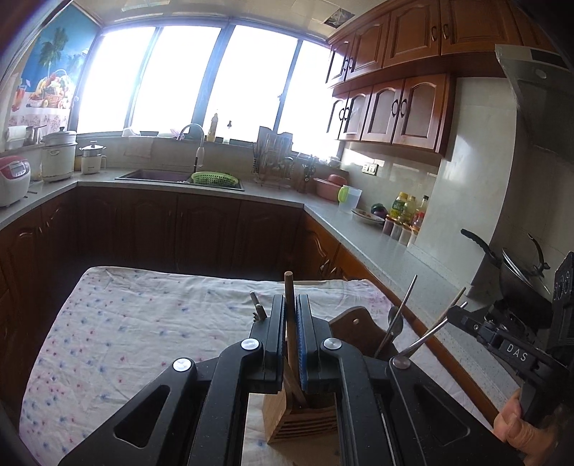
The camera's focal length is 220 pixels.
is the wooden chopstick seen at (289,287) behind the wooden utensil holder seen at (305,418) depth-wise No
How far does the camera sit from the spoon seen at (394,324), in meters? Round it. 0.23 m, roughly.
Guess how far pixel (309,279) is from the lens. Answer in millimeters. Approximately 1104 mm.
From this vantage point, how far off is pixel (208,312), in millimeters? It's roughly 390 mm from the lens.
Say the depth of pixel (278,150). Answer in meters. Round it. Estimated at 1.43 m.
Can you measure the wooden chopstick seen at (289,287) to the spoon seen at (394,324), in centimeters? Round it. That's roughly 17 cm.
